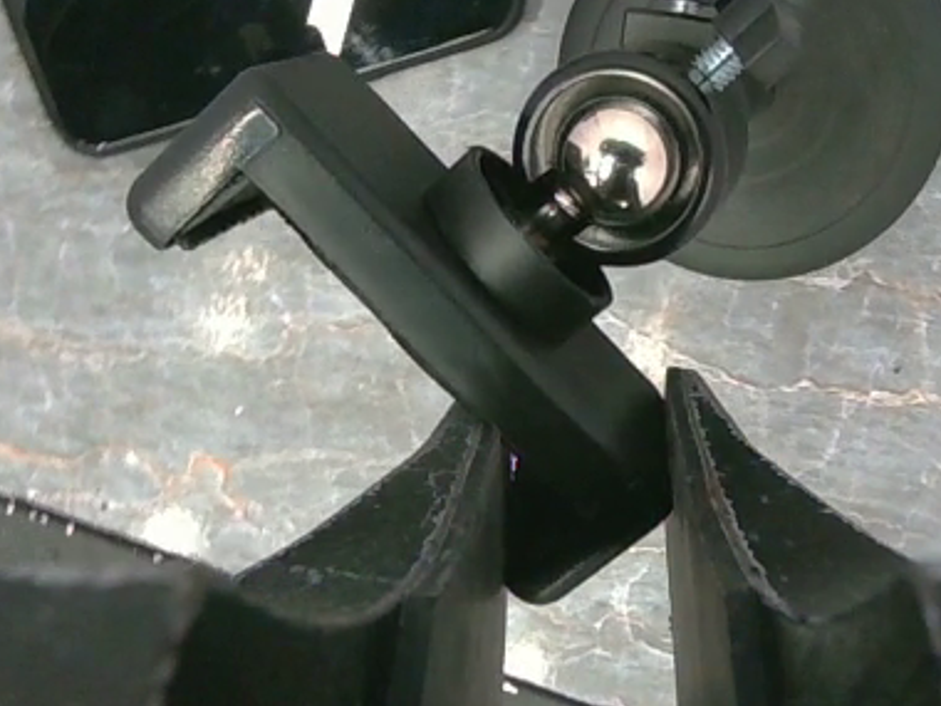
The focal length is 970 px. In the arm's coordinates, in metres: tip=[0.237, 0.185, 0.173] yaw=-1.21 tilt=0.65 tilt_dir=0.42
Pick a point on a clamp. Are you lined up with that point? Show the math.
Clamp: pixel (350, 187)
Going straight down, the gripper lands at: (592, 387)
Gap right in the picture ≈ -0.024 m
Gap up in the picture ≈ 0.037 m
Picture right, in the arm's axes = (cos(yaw), sin(yaw)) = (cos(-1.21), sin(-1.21)) = (0.353, -0.936)
Picture up, in the arm's axes = (-sin(yaw), cos(yaw)) = (0.936, 0.353)
Move = gap right × picture right + gap up × picture up = -0.024 × (0.353, -0.936) + 0.037 × (0.936, 0.353) = (0.026, 0.036) m
Goal = tip + move = (0.237, 0.185) + (0.026, 0.036) = (0.263, 0.221) m
Length of the move = √(0.026² + 0.036²) = 0.044 m
Lined up (within 0.02 m)? 0.044 ≥ 0.02, so no
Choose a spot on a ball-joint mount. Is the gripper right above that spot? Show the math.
Ball-joint mount: pixel (820, 90)
Going straight down, the gripper lands at: (592, 387)
Gap right in the picture ≈ 0.058 m
Gap up in the picture ≈ 0.037 m
Picture right, in the arm's axes = (cos(yaw), sin(yaw)) = (cos(-1.21), sin(-1.21)) = (0.353, -0.936)
Picture up, in the arm's axes = (-sin(yaw), cos(yaw)) = (0.936, 0.353)
Move = gap right × picture right + gap up × picture up = 0.058 × (0.353, -0.936) + 0.037 × (0.936, 0.353) = (0.055, -0.041) m
Goal = tip + move = (0.237, 0.185) + (0.055, -0.041) = (0.292, 0.144) m
Length of the move = √(0.055² + (-0.041)²) = 0.069 m
Lined up (within 0.02 m)? 0.069 ≥ 0.02, so no
